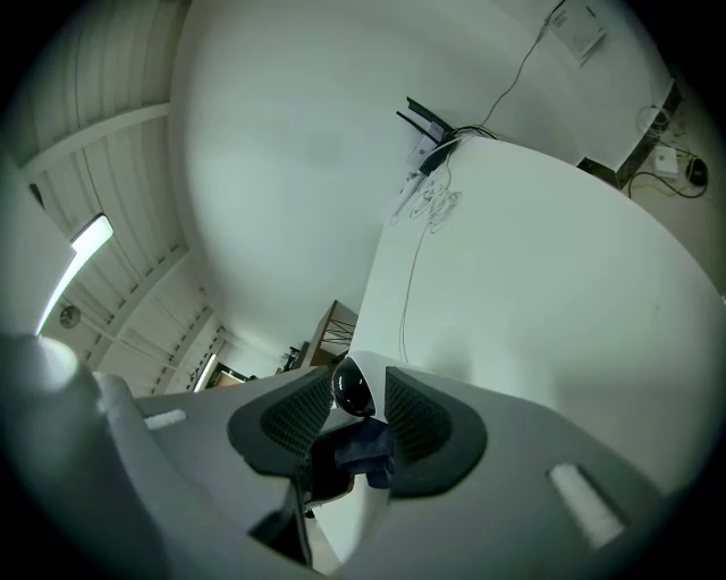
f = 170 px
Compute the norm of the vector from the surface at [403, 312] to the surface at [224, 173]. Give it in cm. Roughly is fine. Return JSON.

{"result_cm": 141}

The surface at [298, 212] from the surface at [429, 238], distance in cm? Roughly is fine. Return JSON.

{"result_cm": 93}

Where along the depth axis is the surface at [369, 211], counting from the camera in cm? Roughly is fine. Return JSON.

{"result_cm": 93}

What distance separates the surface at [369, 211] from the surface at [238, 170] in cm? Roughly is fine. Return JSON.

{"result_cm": 89}

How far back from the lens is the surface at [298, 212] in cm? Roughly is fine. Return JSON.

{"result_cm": 101}

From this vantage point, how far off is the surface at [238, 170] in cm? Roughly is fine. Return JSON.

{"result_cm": 84}

